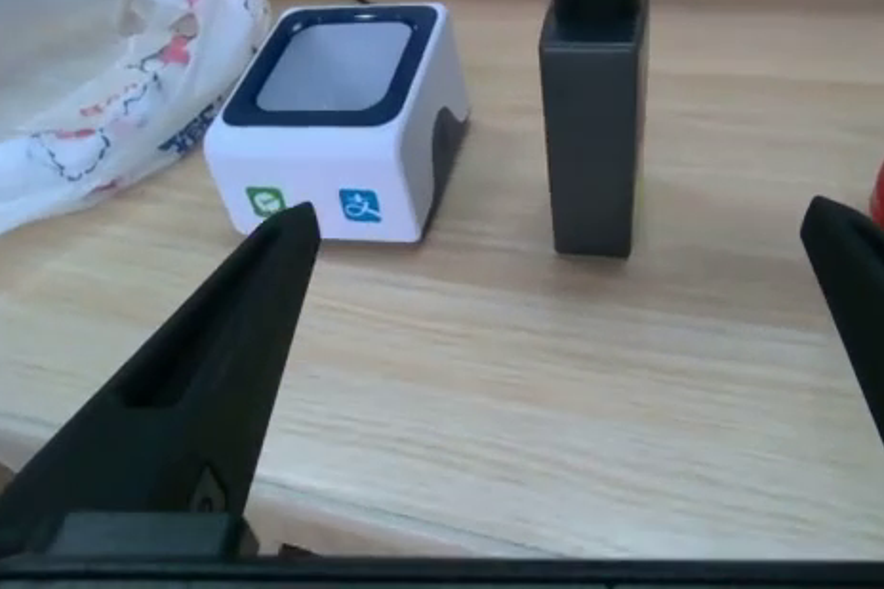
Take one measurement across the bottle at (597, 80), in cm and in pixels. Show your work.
Physical size ≈ 3.5 cm
Opposite edges: (542, 80), (644, 80)
Size in pixels = 644 - 542 = 102 px
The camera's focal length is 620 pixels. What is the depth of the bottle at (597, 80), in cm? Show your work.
Depth = focal length · physical size / size in pixels = 620 · 3.5 / 102 = 21.3 cm
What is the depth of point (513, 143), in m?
0.339
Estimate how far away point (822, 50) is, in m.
0.375
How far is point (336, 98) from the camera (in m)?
0.279
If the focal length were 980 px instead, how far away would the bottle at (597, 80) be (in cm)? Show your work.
Depth = focal length · physical size / size in pixels = 980 · 3.5 / 102 = 33.6 cm
